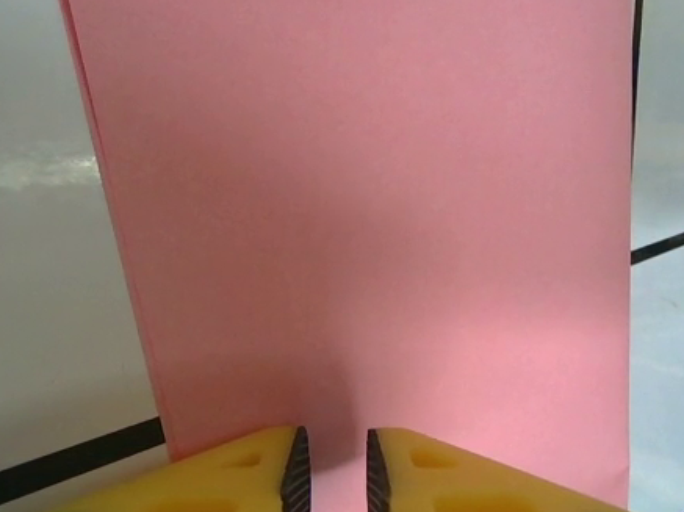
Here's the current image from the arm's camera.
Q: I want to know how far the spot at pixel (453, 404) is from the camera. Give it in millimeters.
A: Approximately 121 mm
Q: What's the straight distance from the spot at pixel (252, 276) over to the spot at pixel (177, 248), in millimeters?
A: Approximately 12 mm
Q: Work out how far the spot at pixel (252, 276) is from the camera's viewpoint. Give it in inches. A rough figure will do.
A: Approximately 3 in
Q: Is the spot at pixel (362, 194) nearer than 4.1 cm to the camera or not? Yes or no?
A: No
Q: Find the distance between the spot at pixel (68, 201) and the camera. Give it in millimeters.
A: Approximately 68 mm
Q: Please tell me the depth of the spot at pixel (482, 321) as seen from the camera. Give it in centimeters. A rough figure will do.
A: Approximately 12 cm
